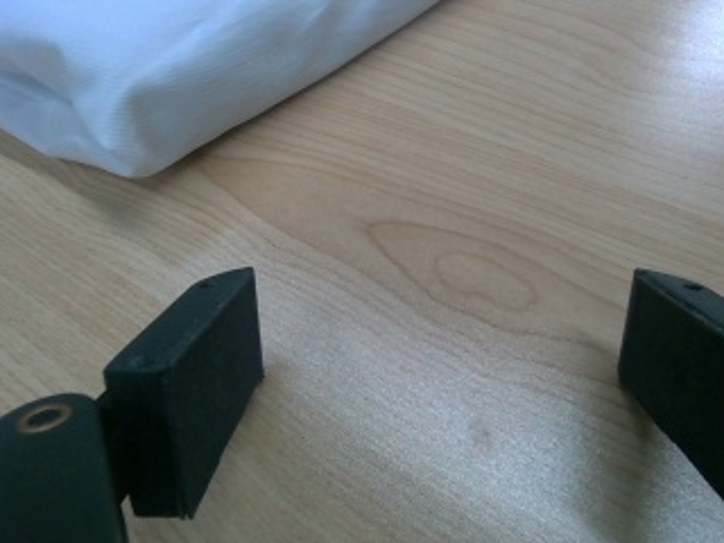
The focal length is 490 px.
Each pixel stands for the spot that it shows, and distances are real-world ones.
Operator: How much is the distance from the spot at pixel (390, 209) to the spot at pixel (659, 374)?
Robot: 75 mm
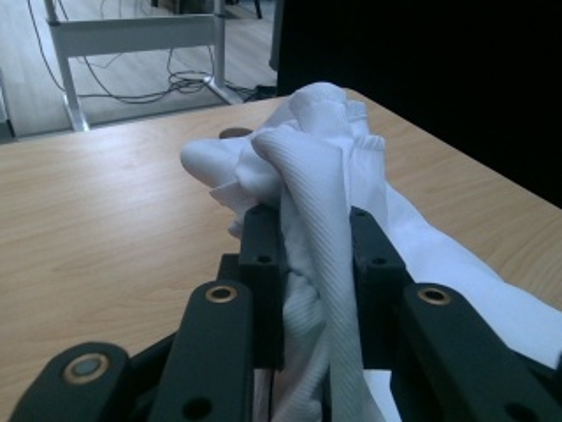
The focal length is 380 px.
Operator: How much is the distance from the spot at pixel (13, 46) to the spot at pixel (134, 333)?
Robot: 2770 mm
